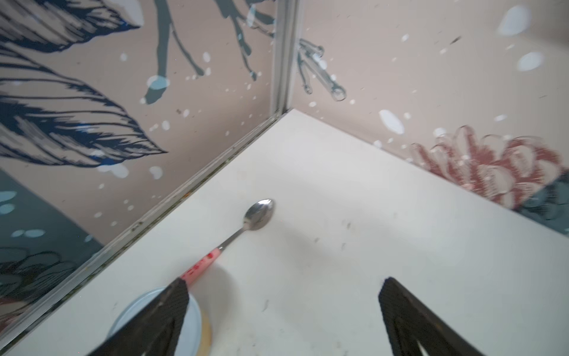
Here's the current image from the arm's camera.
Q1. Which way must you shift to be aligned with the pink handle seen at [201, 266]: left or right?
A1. Going by the photo, left.

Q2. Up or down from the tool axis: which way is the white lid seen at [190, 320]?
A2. Move the gripper down.

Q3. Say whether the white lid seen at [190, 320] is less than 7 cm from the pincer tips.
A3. No.

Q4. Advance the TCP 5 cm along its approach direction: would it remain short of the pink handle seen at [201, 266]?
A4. Yes.

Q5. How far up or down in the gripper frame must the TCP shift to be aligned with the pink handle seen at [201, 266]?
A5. Shift 12.1 cm down.

